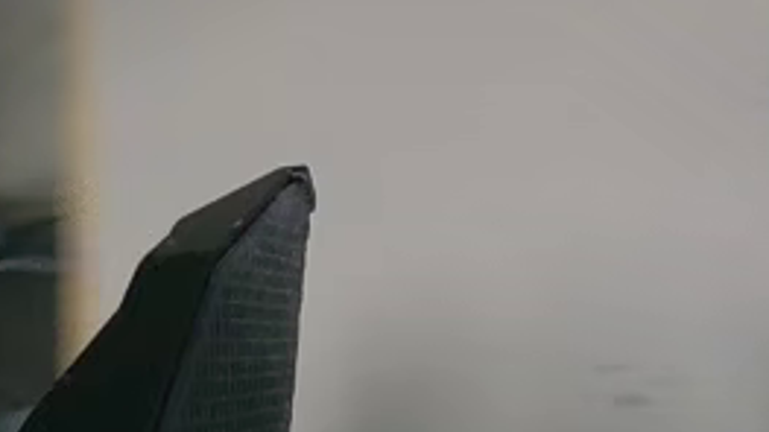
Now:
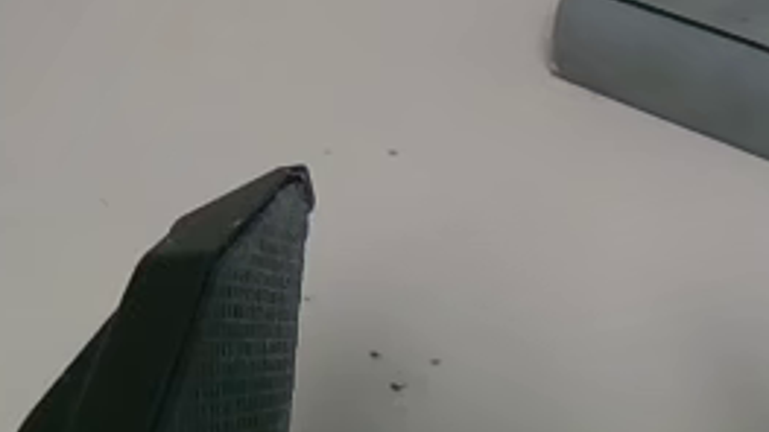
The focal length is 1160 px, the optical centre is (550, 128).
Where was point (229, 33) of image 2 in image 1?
[495, 46]
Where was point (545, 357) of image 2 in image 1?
out of view
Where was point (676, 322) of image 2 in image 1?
out of view
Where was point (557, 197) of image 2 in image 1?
out of view
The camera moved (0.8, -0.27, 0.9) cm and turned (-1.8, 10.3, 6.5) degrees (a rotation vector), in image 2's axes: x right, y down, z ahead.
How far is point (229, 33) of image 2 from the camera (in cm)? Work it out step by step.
Match in image 1: (495, 46)
Lens distortion: small
Corrected for the turn = (495, 46) rotated by (1.8, -10.3, -6.5) degrees = (270, 26)
Shift in x = 270 - 229 = 41 px
Pixels from centre = 270 - 550 = -280 px
Depth = (focal length * move right - pixels from centre * move ahead) / shift = (1160 * 0.8 - (-280) * 0.9) / 41 = (928 - (-252)) / 41 = 1180 / 41 = 28.8 cm
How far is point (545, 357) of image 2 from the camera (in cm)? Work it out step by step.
Match in image 1: out of view, so can't triangulate
Depth ~ 21.2 cm
